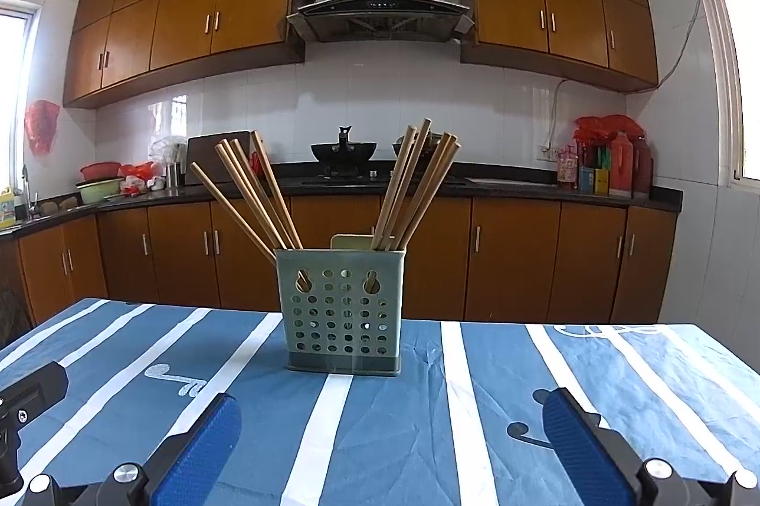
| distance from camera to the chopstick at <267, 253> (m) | 0.360 |
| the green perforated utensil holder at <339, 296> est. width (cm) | 12.7 |
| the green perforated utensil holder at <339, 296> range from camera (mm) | 363 |
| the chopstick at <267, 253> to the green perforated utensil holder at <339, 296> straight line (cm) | 8.7 |
